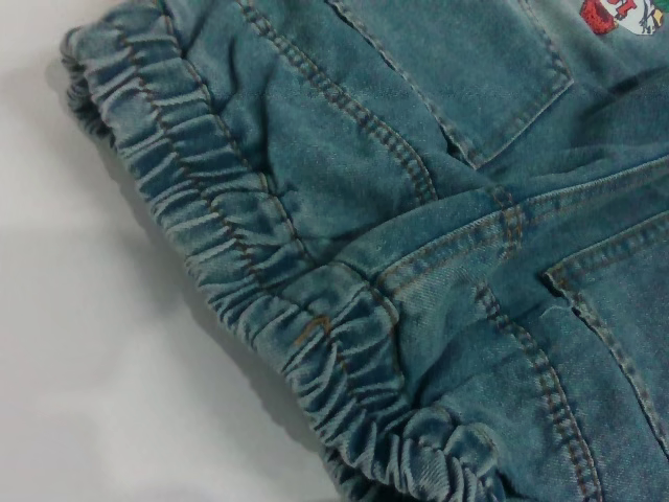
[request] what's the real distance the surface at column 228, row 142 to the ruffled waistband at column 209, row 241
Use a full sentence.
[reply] The surface at column 228, row 142 and the ruffled waistband at column 209, row 241 are 0.045 m apart.
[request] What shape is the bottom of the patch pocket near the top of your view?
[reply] It comes to an angular point, with straight stitched edges meeting at a corner.
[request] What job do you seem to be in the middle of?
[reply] I seem to be handling a piece of denim clothing laid on a white surface, perhaps to fold or arrange it, though one photo can't confirm that.
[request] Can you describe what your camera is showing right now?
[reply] I see a blue denim garment with a gathered elastic edge, visible seams and stitched pockets, lying on a plain white surface. Part of a colorful design with red and white in it shows at the top right corner.
